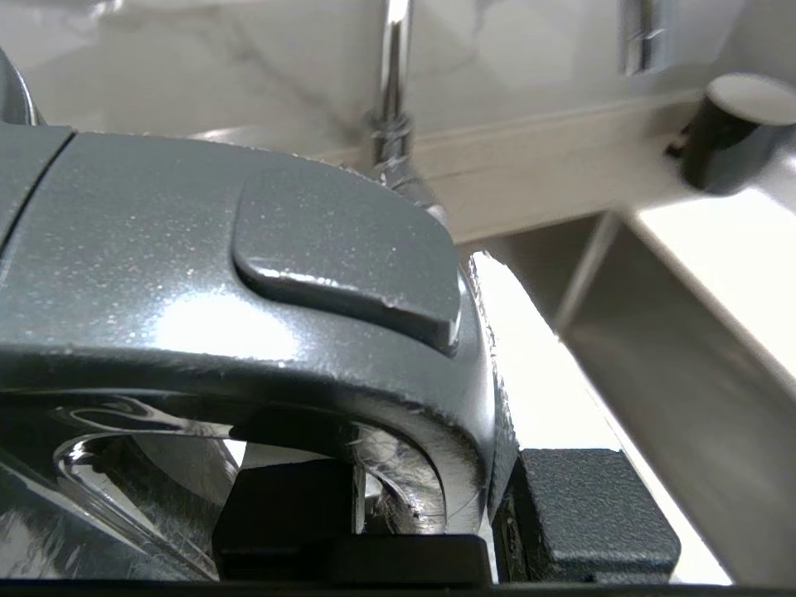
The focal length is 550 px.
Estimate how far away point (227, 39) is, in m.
0.403
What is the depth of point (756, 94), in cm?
52.4
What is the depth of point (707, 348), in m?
0.506
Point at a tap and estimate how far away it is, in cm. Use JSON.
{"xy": [392, 90], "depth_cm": 41.9}
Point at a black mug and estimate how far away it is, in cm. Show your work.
Pixel: (733, 123)
Edges: (701, 100), (769, 160)
Apparent size = sqrt((769 - 701)^2 + (160 - 100)^2) = 91 px
Physical size: about 8.7 cm
Distance = focal length * physical size / apparent size = 550 * 8.7 / 91 = 52.6 cm
